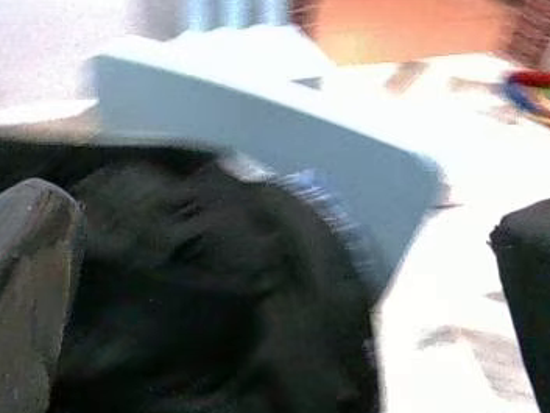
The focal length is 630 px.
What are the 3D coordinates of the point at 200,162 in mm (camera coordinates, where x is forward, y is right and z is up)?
(523, -63, 36)

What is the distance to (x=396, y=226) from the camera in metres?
0.545

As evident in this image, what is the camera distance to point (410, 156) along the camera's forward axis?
50.9 centimetres

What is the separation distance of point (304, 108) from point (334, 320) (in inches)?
7.48

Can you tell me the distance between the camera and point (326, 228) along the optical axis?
458 millimetres

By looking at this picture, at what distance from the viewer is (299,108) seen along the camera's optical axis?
1.739ft

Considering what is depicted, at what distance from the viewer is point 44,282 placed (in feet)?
0.269

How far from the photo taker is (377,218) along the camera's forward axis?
0.548 metres

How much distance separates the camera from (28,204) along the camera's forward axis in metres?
0.086

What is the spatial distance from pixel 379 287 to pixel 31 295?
1.701ft

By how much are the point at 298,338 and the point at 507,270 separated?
1.033ft

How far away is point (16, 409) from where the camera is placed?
75 mm

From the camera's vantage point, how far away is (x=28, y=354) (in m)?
0.078

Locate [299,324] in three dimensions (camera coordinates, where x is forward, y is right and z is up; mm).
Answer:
(412, 15, -76)

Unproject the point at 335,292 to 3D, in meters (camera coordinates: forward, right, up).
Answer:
(0.429, 0.040, -0.057)
